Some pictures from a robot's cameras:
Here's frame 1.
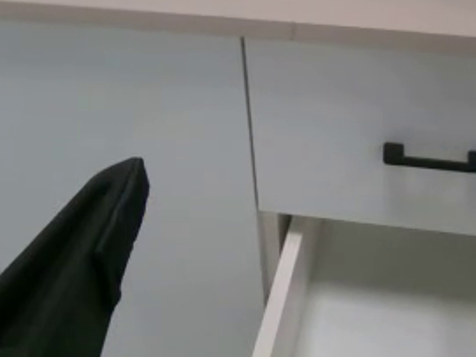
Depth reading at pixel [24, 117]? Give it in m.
0.663 meters.
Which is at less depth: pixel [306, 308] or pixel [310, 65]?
Pixel [310, 65].
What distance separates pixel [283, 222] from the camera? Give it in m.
0.692 meters.
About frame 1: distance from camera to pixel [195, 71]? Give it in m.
0.566 meters.
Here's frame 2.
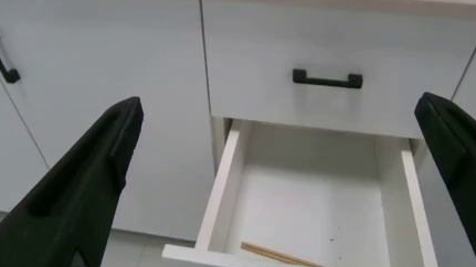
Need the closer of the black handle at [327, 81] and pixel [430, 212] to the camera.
The black handle at [327, 81].
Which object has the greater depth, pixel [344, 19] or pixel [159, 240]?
Pixel [159, 240].
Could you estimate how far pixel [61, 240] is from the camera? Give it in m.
0.075 meters.
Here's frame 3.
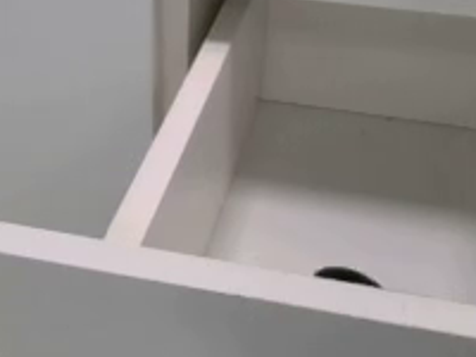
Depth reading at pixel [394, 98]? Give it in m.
0.709 meters.
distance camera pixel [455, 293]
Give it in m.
0.546 meters.
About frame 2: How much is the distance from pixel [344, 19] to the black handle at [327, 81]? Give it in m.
0.090 meters.
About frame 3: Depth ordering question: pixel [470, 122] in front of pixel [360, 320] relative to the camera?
No.
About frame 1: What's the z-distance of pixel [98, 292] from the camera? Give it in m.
0.109 meters.
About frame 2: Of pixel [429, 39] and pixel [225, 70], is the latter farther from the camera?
Yes.
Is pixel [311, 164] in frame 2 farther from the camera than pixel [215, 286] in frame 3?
Yes.
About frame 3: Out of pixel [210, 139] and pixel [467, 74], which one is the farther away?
Pixel [467, 74].
